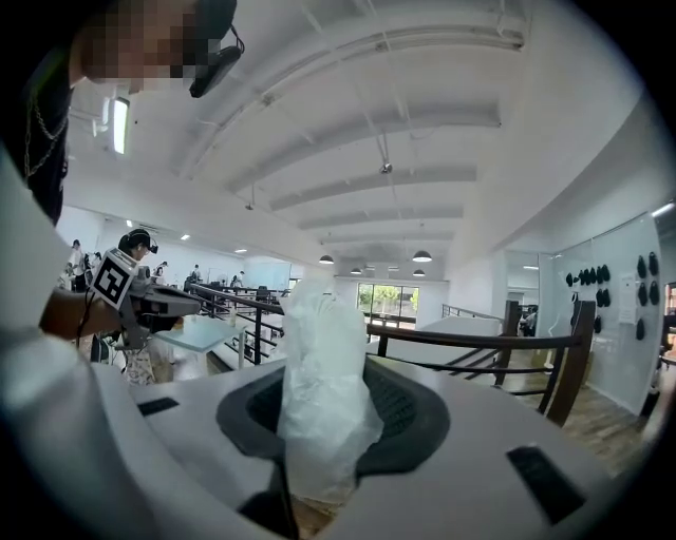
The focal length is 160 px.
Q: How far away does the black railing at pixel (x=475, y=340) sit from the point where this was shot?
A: 2.6 ft.
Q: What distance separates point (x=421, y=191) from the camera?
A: 10.8 ft.
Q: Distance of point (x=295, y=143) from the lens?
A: 7.4 ft.
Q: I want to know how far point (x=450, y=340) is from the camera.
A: 2.8 ft.
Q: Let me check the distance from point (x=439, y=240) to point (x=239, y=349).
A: 20.3 ft.
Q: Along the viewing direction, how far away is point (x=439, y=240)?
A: 16.6 ft.
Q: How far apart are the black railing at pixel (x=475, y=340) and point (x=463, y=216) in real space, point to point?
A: 14.1 ft.
